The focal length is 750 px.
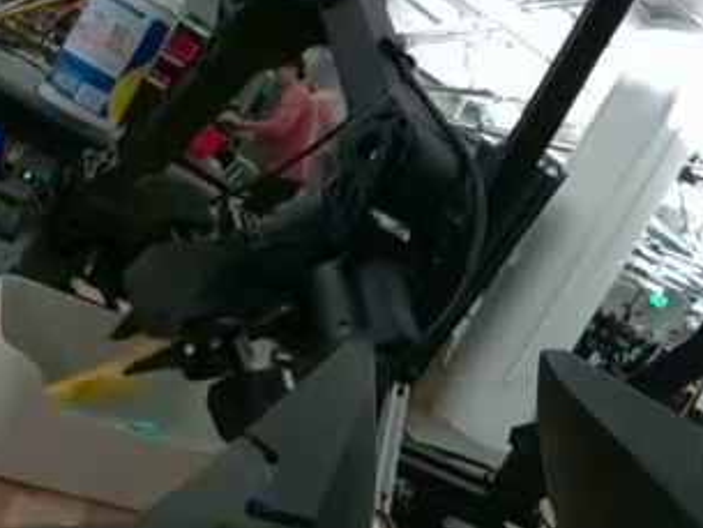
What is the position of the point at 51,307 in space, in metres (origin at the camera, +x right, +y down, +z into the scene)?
(-0.177, 0.026, 0.456)

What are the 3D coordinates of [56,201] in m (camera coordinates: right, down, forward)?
(-0.227, -0.048, 0.591)

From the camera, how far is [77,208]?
573mm

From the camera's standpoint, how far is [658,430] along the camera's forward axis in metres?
0.077

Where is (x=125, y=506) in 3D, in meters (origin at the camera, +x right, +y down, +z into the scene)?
(-0.125, 0.135, 0.426)

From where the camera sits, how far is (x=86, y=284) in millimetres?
595

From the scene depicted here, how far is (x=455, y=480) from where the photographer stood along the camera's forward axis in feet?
2.888

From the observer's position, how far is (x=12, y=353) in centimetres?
38.0

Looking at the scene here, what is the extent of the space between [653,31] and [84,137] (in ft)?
11.260

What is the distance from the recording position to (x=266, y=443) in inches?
2.97

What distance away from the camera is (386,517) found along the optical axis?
1.893 ft

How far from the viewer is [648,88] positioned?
2895 millimetres

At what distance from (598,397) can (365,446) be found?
28 mm

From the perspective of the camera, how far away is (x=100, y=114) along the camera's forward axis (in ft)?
2.533
